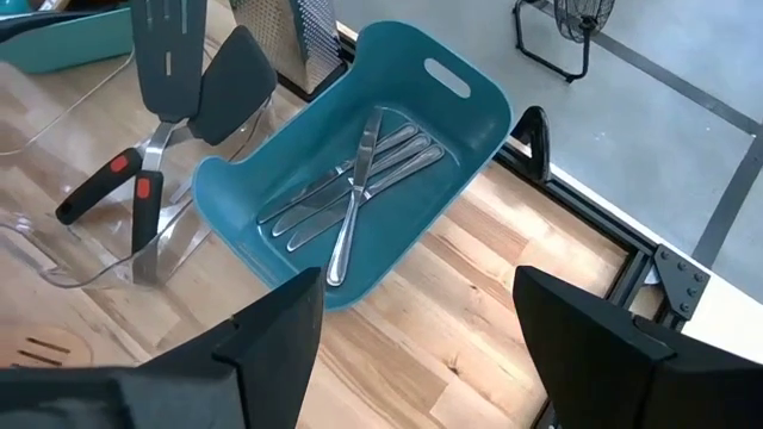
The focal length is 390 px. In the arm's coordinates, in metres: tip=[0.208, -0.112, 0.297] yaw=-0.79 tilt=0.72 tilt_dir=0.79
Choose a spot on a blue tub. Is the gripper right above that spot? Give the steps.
Blue tub: pixel (409, 93)
Spot straight below the gripper: (401, 337)
Error right in the picture ≈ 0.011 m
Error up in the picture ≈ 0.274 m
Picture right, in the arm's axes = (cos(yaw), sin(yaw)) = (cos(-0.79), sin(-0.79)) = (0.704, -0.710)
Picture up, in the arm's axes = (-sin(yaw), cos(yaw)) = (0.710, 0.704)
Move = error right × picture right + error up × picture up = 0.011 × (0.704, -0.710) + 0.274 × (0.710, 0.704) = (0.202, 0.185) m
New position = tip + move = (0.208, -0.112) + (0.202, 0.185) = (0.410, 0.073) m
Length of the move = √(0.202² + 0.185²) = 0.274 m
Lined up (within 0.02 m)? 0.274 ≥ 0.02, so no
